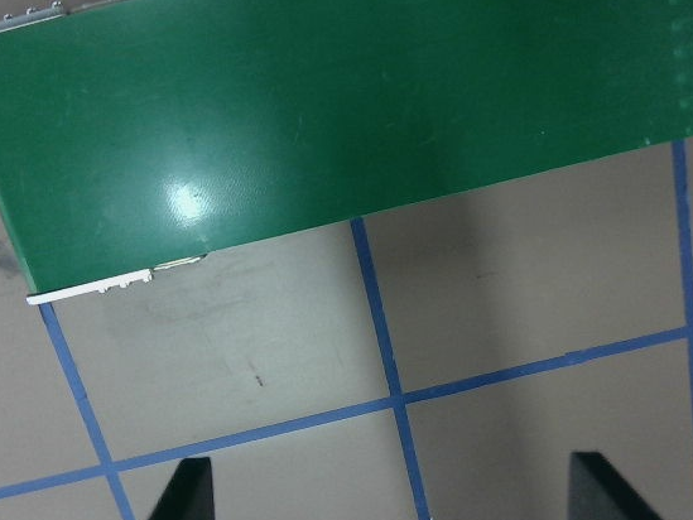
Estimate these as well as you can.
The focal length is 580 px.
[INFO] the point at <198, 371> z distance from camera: 0.458 metres
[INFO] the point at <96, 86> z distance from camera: 0.335 metres
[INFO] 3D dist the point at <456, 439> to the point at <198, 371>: 0.216 metres
